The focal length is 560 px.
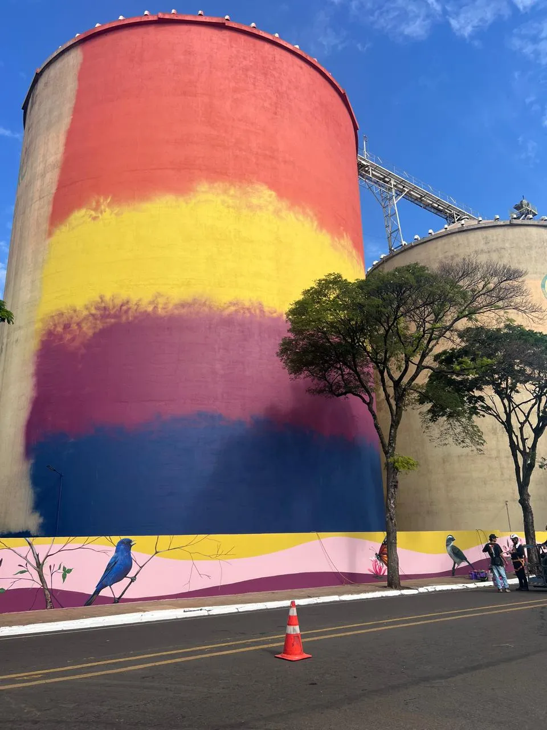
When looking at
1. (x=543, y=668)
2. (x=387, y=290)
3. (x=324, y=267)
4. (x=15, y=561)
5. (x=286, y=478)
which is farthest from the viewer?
(x=324, y=267)

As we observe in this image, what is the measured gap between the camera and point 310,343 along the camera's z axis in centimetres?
2080

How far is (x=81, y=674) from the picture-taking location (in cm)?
635

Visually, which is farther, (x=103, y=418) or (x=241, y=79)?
(x=241, y=79)

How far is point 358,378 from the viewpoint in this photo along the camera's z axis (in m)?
20.3

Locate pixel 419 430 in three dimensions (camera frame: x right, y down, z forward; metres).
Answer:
(9.54, 4.27, 36.91)

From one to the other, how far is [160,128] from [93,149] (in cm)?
325

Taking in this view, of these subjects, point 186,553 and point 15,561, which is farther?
point 186,553

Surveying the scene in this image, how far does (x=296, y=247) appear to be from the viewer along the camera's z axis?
85.7ft

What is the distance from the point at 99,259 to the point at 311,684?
21.5 m

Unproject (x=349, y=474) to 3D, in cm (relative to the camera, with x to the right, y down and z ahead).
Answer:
(338, 488, 2505)

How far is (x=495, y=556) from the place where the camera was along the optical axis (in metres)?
16.9

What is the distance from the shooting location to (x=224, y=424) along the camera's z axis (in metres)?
22.3

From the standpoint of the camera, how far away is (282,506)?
2256 cm

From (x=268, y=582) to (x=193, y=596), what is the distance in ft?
8.19

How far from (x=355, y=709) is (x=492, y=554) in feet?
45.0

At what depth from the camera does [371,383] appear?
24.4m

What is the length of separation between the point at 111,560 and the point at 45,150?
857 inches

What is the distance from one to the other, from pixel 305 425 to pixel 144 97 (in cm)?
1675

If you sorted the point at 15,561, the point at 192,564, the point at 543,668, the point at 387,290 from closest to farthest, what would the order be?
the point at 543,668 < the point at 15,561 < the point at 192,564 < the point at 387,290

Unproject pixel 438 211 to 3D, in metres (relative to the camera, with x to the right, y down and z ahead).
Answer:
(14.63, -13.62, 49.97)

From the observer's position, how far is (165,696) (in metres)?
5.35

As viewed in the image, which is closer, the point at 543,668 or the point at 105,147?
the point at 543,668
